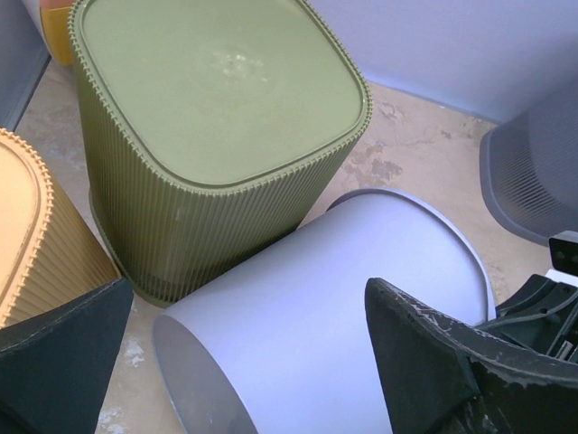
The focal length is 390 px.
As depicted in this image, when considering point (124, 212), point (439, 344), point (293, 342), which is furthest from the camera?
point (124, 212)

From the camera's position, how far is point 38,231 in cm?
20.4

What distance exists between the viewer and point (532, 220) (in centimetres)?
69.9

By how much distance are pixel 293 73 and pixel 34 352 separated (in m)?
0.272

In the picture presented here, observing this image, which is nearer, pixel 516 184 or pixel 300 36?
pixel 300 36

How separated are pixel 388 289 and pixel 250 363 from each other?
18.2cm

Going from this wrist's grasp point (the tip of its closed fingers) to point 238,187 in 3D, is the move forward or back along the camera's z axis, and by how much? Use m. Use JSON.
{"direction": "forward", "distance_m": 0.106}

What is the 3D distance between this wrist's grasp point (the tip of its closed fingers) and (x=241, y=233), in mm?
184

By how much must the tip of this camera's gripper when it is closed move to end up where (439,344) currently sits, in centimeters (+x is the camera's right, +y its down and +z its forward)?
(4.9, 0.3, -5.9)

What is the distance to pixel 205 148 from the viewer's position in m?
0.255

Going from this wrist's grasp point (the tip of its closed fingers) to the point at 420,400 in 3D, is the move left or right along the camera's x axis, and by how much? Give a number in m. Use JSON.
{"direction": "right", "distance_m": 0.048}

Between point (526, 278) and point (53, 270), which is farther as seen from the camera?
point (526, 278)

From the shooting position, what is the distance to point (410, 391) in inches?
4.14

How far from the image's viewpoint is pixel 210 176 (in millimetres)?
249

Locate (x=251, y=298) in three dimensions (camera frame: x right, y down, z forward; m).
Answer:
(-0.030, 0.065, 0.309)

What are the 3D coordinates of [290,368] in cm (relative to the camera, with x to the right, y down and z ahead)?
(0.1, 11.0, 28.2)

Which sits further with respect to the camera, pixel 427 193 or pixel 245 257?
pixel 427 193

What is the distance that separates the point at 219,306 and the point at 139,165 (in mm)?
126

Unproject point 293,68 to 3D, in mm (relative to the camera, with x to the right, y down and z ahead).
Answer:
(3, -117, 308)

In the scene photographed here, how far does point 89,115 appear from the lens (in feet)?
0.936

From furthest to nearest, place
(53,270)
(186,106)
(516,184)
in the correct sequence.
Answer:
(516,184), (186,106), (53,270)

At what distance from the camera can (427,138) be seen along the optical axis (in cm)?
75.9

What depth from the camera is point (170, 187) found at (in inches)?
9.54

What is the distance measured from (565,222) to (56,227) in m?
0.762

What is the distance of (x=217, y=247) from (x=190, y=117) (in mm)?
118

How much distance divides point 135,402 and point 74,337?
1.344ft

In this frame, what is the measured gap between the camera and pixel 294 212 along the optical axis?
37.1 centimetres
